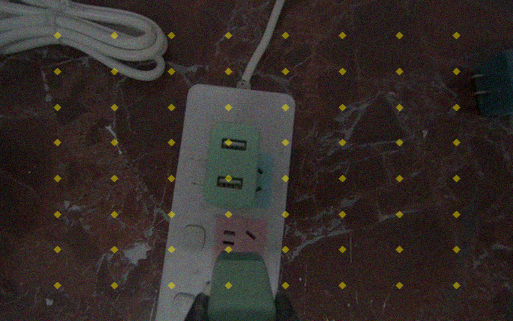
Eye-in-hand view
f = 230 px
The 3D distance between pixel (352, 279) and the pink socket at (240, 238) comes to 0.098 m.
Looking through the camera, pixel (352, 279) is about 0.180 m away.
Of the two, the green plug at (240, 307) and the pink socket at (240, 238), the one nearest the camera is the green plug.
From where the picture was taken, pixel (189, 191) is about 0.154 m away.
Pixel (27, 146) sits 0.182 m from the camera.
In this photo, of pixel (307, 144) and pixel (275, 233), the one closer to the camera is pixel (275, 233).
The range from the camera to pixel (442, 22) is 0.219 m.
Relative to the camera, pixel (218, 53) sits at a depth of 0.204 m.
